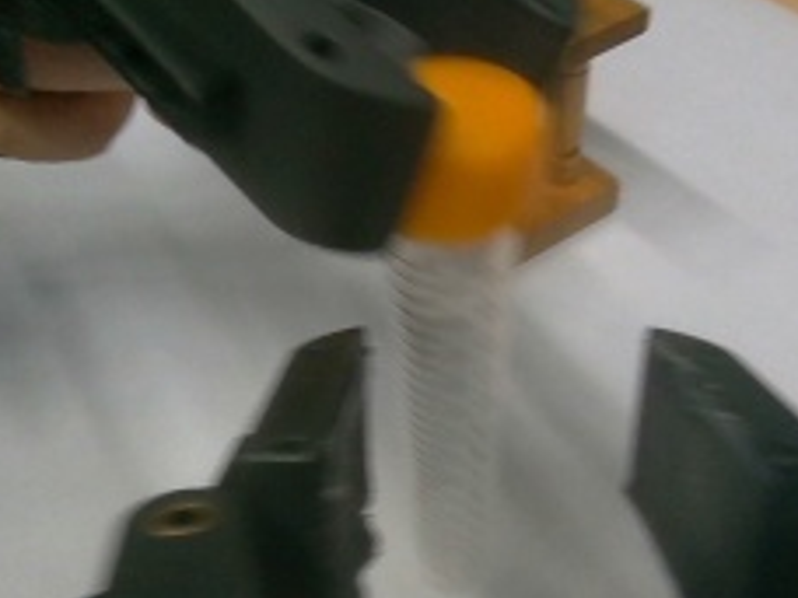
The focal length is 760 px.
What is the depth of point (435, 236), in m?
0.085
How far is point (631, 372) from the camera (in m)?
0.260
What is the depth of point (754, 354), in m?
0.262
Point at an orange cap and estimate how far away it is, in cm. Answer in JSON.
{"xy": [477, 148], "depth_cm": 7.9}
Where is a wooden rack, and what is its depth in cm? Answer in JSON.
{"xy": [575, 106], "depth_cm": 27.5}
